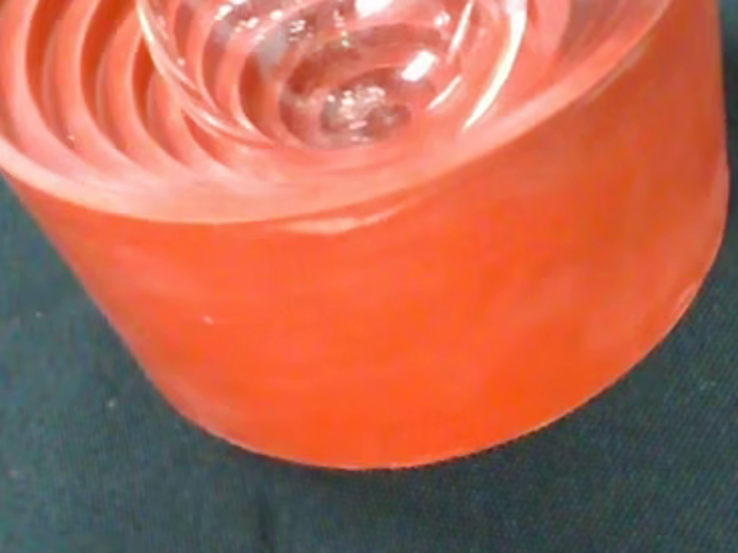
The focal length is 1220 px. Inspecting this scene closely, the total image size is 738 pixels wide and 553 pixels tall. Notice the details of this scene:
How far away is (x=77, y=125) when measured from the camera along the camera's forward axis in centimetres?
15.2

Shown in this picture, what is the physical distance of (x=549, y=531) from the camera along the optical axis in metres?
0.15

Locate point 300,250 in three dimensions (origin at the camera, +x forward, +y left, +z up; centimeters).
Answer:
(12.5, 0.7, 0.3)

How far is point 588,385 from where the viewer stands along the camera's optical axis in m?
0.15

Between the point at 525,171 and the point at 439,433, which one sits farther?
the point at 439,433

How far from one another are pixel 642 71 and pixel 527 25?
26 millimetres

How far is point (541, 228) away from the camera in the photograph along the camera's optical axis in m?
0.13

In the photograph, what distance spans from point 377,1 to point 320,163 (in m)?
0.02

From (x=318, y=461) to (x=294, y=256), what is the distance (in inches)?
1.67

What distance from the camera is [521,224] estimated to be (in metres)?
0.13

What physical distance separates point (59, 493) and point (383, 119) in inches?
2.73

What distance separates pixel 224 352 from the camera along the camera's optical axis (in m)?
0.14

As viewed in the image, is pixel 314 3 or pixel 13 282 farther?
pixel 13 282

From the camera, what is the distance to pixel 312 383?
144 mm

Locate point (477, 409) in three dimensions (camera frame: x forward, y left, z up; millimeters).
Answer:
(150, -13, -16)

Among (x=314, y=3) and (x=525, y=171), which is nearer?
(x=525, y=171)

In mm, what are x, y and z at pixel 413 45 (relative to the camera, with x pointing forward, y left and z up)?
(148, -5, 28)

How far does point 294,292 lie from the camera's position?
130mm

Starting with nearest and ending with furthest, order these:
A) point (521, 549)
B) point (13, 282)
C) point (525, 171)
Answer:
point (525, 171), point (521, 549), point (13, 282)

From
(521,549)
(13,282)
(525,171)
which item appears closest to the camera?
(525,171)

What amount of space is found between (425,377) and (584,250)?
0.077 feet

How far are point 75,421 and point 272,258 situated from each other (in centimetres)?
6.5

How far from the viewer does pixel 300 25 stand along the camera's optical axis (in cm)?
14.9
